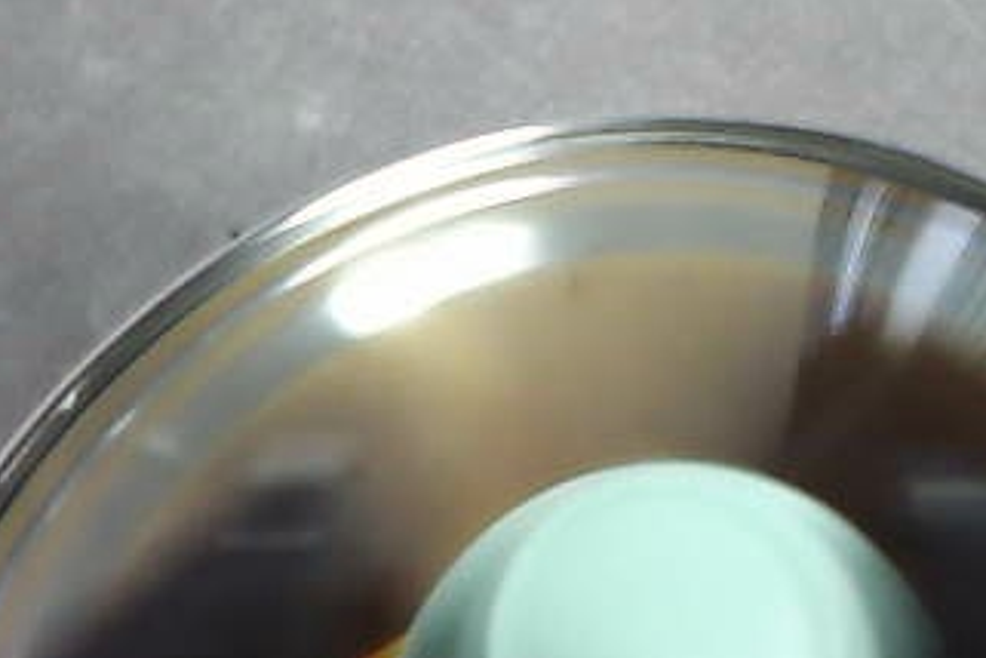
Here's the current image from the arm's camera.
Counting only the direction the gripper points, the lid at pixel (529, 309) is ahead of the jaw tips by 2.2 inches.
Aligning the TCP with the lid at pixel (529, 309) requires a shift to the left.
